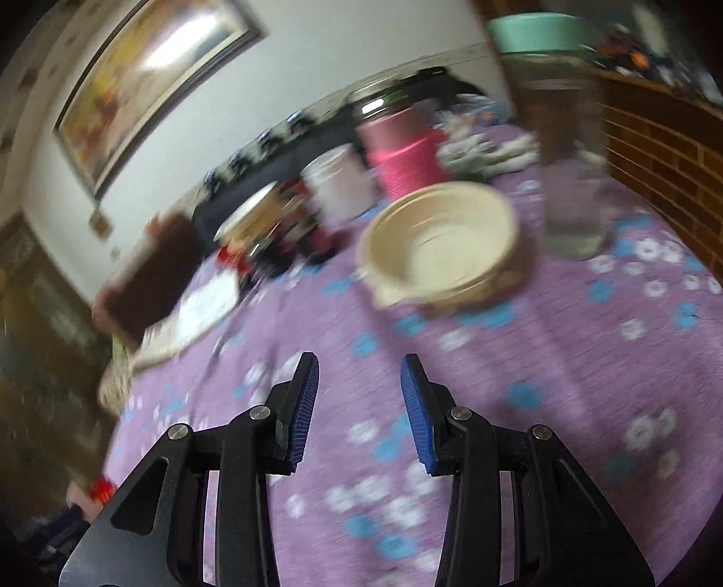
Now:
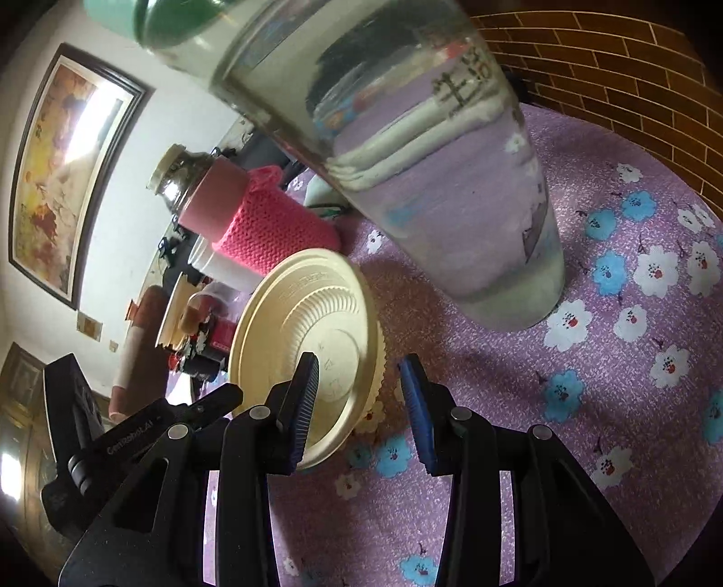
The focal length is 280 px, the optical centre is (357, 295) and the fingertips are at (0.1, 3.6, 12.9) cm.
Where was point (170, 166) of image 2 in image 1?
[389, 87]
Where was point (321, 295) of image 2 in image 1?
[454, 217]
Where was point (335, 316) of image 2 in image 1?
[461, 234]
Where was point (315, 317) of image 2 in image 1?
[438, 233]
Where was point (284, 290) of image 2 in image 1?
[427, 204]
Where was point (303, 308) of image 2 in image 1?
[434, 222]
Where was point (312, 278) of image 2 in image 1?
[453, 203]
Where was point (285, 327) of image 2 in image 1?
[411, 232]
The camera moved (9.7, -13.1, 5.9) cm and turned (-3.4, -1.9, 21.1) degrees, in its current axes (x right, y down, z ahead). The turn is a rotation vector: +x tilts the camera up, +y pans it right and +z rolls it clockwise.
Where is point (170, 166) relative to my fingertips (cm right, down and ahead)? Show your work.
Match in image 1: (389, 87)
Lens distortion: too large to triangulate
Depth ≈ 15.6 cm
Right of the camera ≈ -13.9 cm
Down from the camera ≈ -9.5 cm
Offset = (right, down, depth) - fingertips = (-13.9, -9.5, 15.6) - (0.1, 3.6, 12.9) = (-14.0, -13.1, 2.7) cm
Is that point where the fingertips would close? no
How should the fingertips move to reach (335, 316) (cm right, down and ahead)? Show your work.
Match in image 1: (461, 234)
Lens distortion: small
Without the rotation = (461, 234) rotated by (3.4, 1.9, -21.1) degrees = (440, 180)
Disparity in y = 180 - 316 = -136 px
Pixels from centre = 180 - 295 = -115 px
Depth = (focal length * move down - pixels from centre * move ahead) / disparity = (280 * (-13.1) - (-115) * 5.9) / (-136) = (-3668 - (-678.5)) / (-136) = -2989.5 / (-136) = 22.0 cm
Right of the camera = (x - centre x) * depth / focal length = (335 - 357) * 22.0 / 280 = -1.7 cm
Down from the camera = (y - centre y) * depth / focal length = (316 - 295) * 22.0 / 280 = 1.6 cm
Offset = (right, down, depth) - fingertips = (-1.7, 1.6, 22.0) - (0.1, 3.6, 12.9) = (-1.8, -2.0, 9.1) cm
Is that point where the fingertips would close? no
